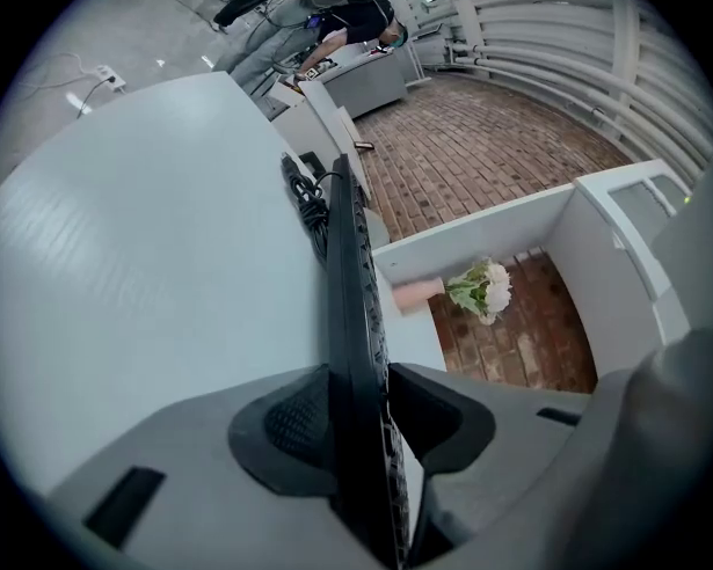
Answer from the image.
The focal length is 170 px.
> Using depth, how far is point (x=350, y=191) from point (x=215, y=156) in m? Digits only.
0.118
> How much distance separates the camera from point (x=240, y=141) in m? Digits only.
0.099
> What's nearer the camera in this picture, point (x=428, y=128) or point (x=305, y=297)?
point (x=305, y=297)
> In this picture, how far from the camera is point (x=350, y=191) in m? Digits only.
0.160
